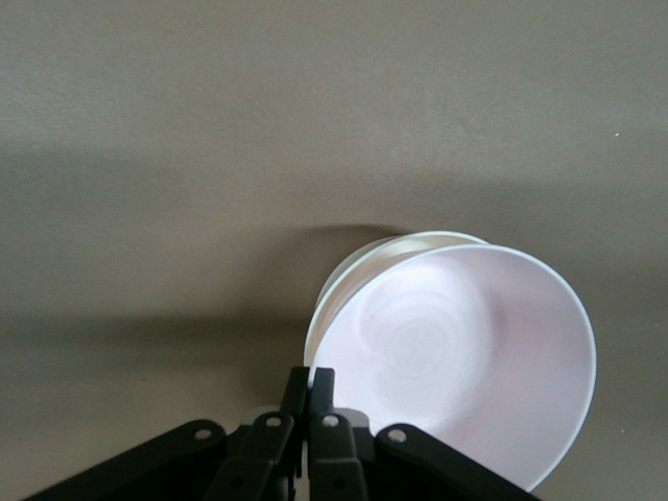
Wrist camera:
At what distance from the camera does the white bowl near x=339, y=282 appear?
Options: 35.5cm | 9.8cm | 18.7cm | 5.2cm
18.7cm

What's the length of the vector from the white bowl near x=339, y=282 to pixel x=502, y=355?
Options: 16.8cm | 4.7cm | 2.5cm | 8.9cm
8.9cm

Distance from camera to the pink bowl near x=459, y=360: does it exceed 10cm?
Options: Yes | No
Yes

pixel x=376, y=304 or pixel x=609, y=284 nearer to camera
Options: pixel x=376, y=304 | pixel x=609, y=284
pixel x=376, y=304

